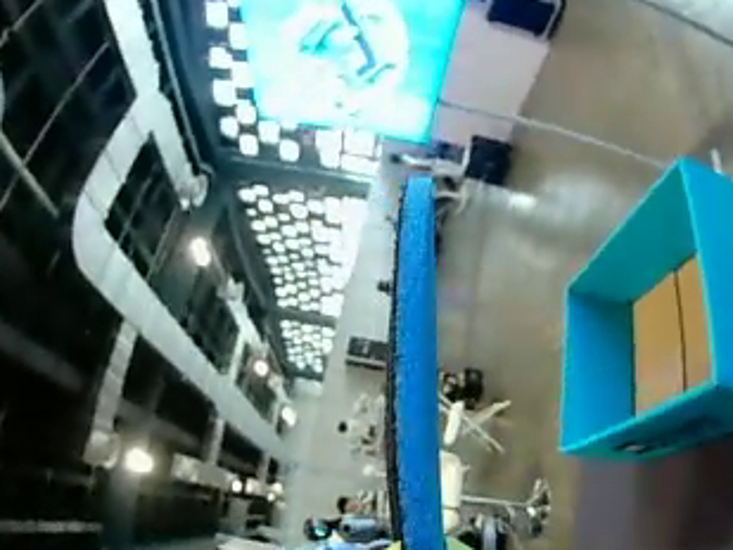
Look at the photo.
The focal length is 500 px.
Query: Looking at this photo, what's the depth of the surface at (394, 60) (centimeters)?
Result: 145.5
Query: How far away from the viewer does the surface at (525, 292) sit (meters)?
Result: 4.187
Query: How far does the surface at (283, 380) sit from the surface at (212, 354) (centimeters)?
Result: 123.8
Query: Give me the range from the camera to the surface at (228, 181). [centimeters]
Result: 783.8
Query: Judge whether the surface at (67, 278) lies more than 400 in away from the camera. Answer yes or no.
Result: no
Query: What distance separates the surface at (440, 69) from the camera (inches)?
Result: 57.2
